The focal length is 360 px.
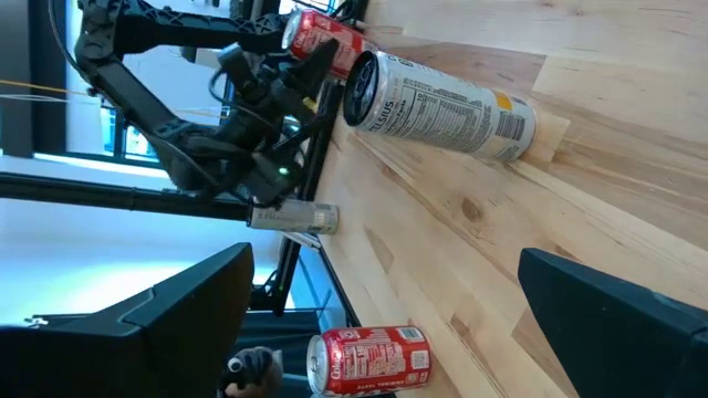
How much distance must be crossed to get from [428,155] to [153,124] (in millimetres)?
338

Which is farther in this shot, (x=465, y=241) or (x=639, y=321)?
(x=465, y=241)

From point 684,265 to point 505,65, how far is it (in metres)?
0.223

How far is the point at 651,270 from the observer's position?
0.217m

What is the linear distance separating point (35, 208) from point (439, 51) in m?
3.443

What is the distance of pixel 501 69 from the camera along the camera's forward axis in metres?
0.346

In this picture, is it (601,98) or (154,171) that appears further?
(154,171)

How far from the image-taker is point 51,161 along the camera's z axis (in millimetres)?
2818

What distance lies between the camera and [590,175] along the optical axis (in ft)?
0.845

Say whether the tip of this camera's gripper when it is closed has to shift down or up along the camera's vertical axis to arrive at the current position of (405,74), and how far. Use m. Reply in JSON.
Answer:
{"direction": "up", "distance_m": 0.105}

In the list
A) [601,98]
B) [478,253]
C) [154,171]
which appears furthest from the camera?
[154,171]

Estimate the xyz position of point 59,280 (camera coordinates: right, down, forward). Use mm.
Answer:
(-2313, 620, 2725)

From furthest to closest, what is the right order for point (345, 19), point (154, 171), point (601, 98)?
point (154, 171) > point (345, 19) > point (601, 98)

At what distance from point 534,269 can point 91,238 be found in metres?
3.671

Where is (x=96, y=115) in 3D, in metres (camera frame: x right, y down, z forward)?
(-2.071, -0.665, 2.792)

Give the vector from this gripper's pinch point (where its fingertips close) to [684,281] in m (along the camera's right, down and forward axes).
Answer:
(0.175, 0.028, 0.093)

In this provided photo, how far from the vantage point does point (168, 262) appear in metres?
3.168

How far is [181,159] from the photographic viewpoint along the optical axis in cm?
42.4

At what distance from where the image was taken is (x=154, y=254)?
10.297 ft

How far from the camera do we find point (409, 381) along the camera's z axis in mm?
370

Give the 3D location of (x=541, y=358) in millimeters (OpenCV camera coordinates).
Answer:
(140, 123, 274)

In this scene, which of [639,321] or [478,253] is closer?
[639,321]

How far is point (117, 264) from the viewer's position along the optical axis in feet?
9.722

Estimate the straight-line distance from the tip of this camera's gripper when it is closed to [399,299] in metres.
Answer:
0.368

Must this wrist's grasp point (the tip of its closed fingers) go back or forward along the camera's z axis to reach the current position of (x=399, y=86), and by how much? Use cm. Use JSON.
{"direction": "forward", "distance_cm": 13.4}

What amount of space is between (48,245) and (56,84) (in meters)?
1.248

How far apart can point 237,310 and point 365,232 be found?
1.562 feet
